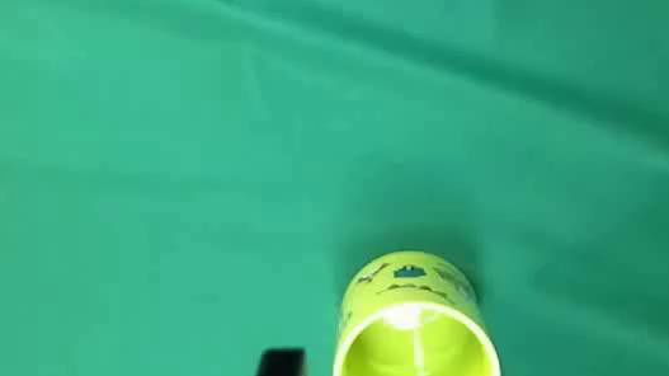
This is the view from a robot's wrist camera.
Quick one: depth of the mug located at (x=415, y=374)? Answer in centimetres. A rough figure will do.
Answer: Around 55 cm
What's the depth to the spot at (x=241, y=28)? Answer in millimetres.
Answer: Around 525 mm
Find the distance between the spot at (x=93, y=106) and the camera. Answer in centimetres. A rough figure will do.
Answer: Around 54 cm
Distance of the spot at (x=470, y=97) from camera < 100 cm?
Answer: Yes
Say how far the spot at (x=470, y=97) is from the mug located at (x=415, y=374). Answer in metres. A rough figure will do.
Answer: Around 0.17 m
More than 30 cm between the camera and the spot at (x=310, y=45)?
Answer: Yes
